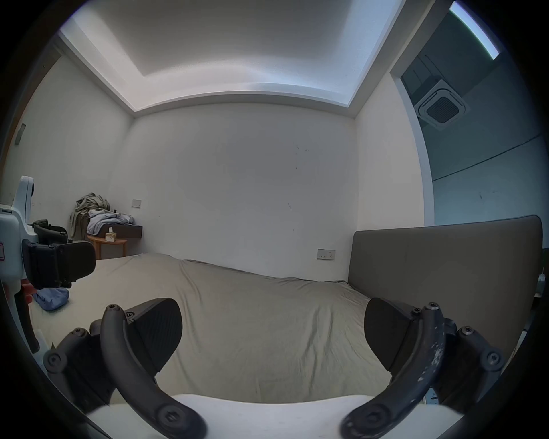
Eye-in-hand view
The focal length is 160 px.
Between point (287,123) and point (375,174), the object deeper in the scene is point (287,123).
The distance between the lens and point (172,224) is 1.5 meters.
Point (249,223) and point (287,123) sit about 1.2 meters from each other.
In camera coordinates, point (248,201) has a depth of 1.5 meters.
